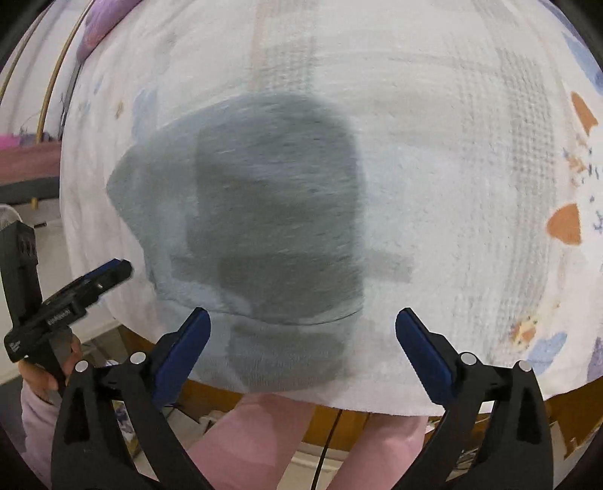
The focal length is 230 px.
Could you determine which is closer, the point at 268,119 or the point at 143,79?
the point at 268,119

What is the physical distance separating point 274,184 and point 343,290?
0.092 m

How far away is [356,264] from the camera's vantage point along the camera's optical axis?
158mm

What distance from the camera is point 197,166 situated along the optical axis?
18.6cm

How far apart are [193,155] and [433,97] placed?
20.1cm

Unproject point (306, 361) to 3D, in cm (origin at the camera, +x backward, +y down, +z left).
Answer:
(-19.3, 10.6, -0.5)

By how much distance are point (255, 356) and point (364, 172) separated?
0.646ft

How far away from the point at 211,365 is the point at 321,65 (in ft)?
1.104

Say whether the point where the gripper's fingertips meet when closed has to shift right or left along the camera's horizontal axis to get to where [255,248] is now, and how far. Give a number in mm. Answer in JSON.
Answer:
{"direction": "left", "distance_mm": 37}

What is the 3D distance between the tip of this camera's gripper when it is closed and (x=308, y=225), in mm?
60

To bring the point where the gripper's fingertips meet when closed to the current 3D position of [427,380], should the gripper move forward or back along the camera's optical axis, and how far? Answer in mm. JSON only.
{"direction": "back", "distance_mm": 59}

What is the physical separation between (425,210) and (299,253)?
93 millimetres

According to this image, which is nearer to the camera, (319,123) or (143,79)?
(319,123)

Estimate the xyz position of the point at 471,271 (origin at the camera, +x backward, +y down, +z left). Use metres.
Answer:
(-0.128, 0.019, -0.118)

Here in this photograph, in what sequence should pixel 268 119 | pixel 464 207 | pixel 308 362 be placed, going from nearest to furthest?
pixel 464 207, pixel 268 119, pixel 308 362

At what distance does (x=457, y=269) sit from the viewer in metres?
0.132

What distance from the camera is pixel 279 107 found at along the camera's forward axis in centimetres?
15.3

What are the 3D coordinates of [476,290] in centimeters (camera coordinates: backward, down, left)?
(-12.9, 3.3, -12.5)

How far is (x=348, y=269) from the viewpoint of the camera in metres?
0.160

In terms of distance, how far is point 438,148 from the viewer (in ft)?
0.396

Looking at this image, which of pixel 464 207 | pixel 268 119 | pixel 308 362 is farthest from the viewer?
pixel 308 362

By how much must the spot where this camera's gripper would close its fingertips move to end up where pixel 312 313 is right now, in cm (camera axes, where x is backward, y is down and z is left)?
(-4.9, 1.7, -0.8)

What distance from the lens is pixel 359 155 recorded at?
141 mm

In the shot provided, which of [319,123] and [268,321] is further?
[268,321]

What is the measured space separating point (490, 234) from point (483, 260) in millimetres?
19

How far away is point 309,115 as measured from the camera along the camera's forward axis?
0.147 metres

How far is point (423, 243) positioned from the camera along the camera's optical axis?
13.8cm
